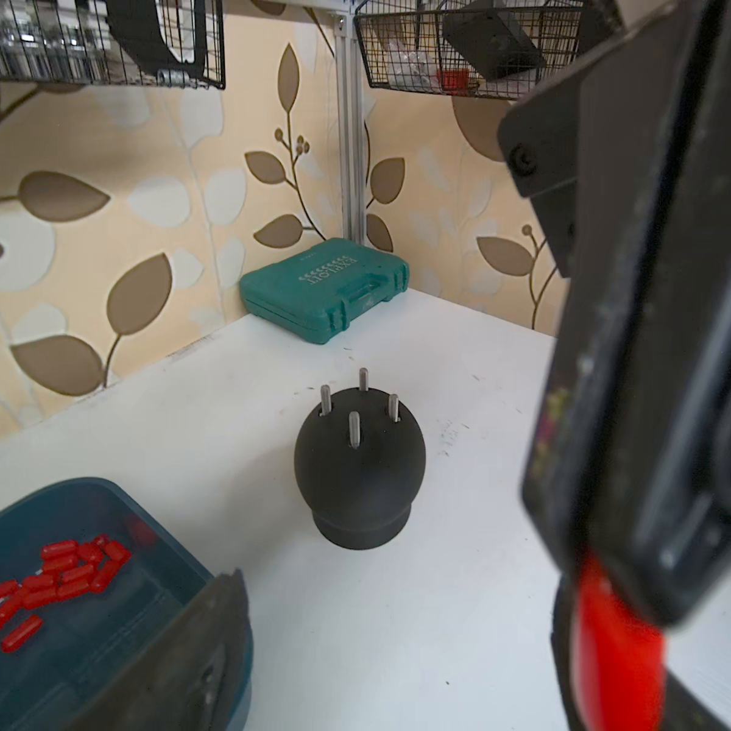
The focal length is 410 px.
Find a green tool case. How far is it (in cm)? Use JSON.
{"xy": [316, 290], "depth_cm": 63.9}
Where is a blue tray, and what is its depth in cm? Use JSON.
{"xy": [28, 689], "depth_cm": 27.8}
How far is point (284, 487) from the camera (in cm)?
41.8
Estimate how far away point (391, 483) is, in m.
0.330
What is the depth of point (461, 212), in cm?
73.9
